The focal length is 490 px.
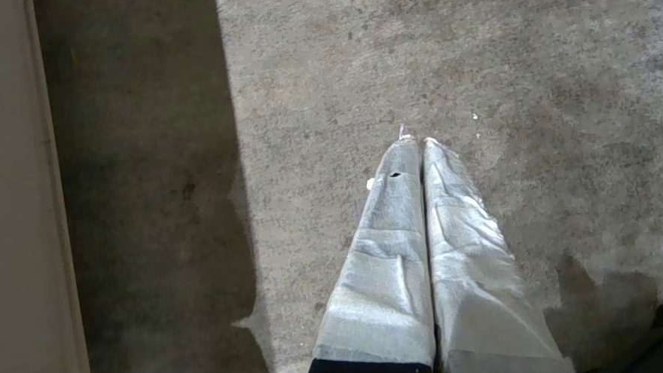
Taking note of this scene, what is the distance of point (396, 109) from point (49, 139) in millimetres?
358

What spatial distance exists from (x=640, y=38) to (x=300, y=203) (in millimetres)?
451

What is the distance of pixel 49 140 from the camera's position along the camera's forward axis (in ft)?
1.525

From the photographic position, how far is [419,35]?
57.6cm

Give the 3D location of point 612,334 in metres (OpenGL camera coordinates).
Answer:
(0.334, -0.176, -0.550)

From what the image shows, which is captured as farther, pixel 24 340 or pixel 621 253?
pixel 621 253

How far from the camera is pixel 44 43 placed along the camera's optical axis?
631mm

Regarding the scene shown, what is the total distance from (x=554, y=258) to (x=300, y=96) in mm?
362

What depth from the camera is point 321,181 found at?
591 millimetres

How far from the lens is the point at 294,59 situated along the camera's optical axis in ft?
1.952

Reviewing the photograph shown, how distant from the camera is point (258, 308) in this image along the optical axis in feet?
1.974

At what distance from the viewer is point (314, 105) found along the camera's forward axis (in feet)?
1.943

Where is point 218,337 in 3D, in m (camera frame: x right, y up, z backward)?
(-0.135, -0.184, -0.607)

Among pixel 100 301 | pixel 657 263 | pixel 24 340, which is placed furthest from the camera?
pixel 100 301

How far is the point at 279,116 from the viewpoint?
23.51 inches

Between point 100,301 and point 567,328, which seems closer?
point 567,328

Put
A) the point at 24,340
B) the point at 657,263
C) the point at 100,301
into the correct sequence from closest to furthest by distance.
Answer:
the point at 24,340
the point at 657,263
the point at 100,301

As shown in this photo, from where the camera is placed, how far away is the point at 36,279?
0.415 metres

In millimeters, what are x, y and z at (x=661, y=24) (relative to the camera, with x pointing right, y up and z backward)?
(392, 193, -540)

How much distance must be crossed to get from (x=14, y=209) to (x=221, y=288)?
0.257 metres

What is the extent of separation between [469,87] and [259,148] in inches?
10.37

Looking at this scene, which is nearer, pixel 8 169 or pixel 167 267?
pixel 8 169

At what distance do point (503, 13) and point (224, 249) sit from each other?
0.441m
